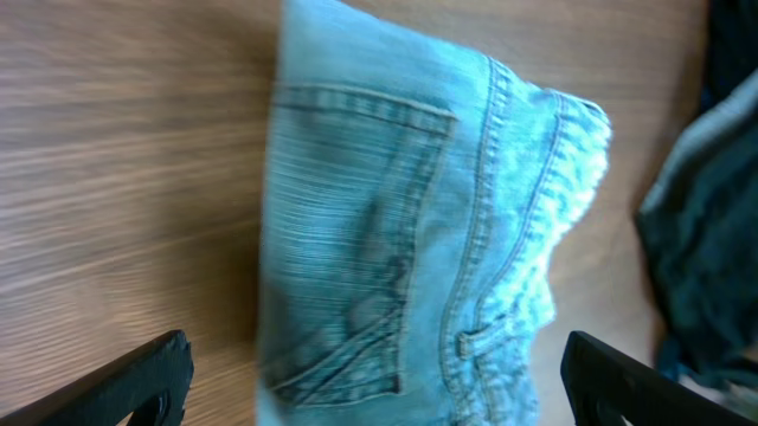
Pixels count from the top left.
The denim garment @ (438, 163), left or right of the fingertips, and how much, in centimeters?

2.4 cm to the right

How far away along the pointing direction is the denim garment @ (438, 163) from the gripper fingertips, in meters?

About 0.077 m

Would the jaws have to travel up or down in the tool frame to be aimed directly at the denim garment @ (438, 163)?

Up

